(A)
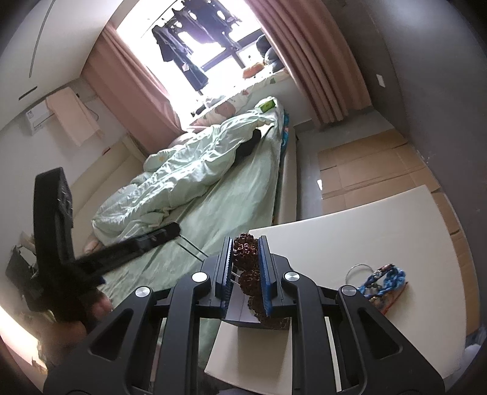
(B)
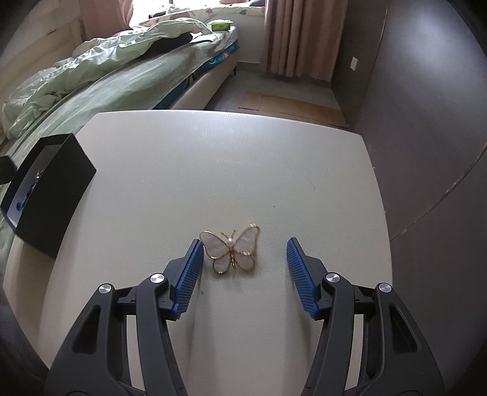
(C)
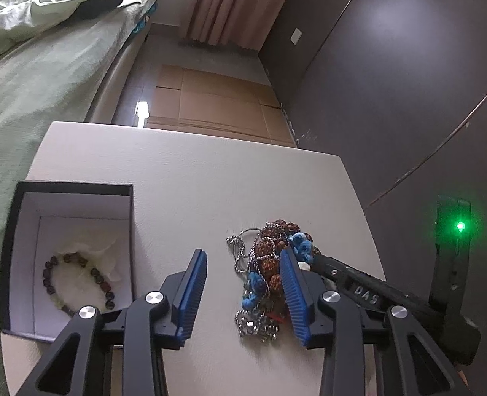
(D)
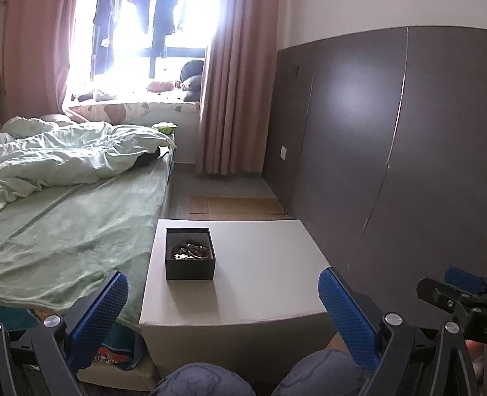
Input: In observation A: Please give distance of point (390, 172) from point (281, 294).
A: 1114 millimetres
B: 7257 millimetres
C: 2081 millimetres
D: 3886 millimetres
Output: A
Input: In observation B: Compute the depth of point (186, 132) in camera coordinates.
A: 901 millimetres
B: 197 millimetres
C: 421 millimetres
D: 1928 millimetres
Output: B
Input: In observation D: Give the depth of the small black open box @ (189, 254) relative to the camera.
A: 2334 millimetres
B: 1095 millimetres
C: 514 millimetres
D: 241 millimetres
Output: C
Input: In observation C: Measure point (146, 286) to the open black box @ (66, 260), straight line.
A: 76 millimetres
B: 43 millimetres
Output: A
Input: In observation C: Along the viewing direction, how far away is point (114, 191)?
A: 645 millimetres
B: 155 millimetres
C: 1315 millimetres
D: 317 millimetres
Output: B
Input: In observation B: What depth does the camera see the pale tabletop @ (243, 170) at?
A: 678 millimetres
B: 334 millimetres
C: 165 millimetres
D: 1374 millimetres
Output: C
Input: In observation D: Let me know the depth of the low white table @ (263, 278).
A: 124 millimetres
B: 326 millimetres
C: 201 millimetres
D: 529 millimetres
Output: D
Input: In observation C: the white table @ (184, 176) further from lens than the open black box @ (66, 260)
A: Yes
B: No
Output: A
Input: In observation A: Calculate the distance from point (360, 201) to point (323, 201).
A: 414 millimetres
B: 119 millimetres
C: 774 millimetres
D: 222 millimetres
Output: D
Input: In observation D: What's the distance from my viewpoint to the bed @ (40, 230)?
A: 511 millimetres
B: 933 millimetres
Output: A
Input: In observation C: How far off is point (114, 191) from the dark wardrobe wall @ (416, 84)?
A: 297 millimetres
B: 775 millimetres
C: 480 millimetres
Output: B
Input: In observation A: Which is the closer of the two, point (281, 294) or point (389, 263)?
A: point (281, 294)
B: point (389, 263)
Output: A
